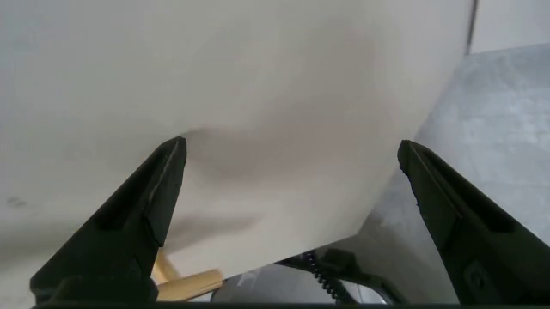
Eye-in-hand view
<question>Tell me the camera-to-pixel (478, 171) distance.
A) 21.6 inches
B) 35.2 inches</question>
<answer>A) 21.6 inches</answer>
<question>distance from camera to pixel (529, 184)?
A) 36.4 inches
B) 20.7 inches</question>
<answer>B) 20.7 inches</answer>
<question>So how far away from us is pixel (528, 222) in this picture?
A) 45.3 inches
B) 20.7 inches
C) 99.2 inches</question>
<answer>B) 20.7 inches</answer>
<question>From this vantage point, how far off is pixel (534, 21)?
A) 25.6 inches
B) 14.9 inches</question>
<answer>B) 14.9 inches</answer>
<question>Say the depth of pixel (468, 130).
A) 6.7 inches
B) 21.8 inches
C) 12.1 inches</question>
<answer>B) 21.8 inches</answer>
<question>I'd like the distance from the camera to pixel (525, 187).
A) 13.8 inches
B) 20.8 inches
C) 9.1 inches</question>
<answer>B) 20.8 inches</answer>
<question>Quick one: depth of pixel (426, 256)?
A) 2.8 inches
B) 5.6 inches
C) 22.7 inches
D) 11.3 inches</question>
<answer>C) 22.7 inches</answer>
